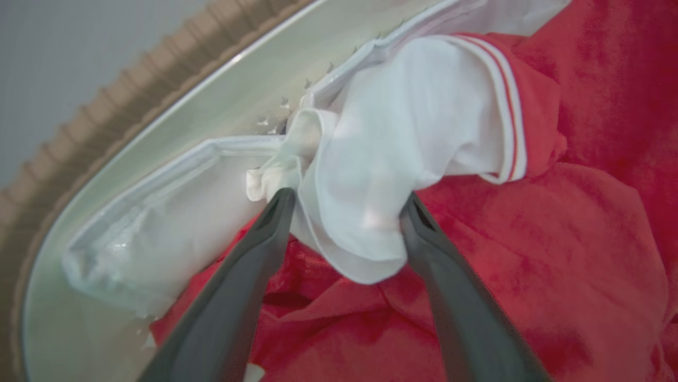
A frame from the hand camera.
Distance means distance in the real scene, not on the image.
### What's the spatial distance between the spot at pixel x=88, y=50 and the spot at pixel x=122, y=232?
around 0.227 m

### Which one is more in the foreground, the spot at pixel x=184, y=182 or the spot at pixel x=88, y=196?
the spot at pixel x=88, y=196

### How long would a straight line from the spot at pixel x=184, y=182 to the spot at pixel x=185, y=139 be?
around 0.019 m

